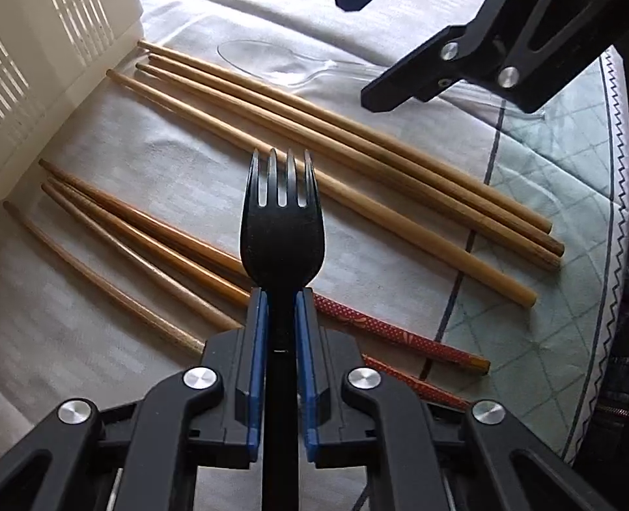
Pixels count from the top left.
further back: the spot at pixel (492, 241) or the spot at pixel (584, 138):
The spot at pixel (584, 138).
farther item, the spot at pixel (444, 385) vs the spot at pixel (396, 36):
The spot at pixel (396, 36).
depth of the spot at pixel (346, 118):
18.0 centimetres.
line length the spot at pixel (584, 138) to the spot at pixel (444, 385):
17.2 centimetres.
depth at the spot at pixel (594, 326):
16.2 centimetres.
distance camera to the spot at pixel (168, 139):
17.3 centimetres.
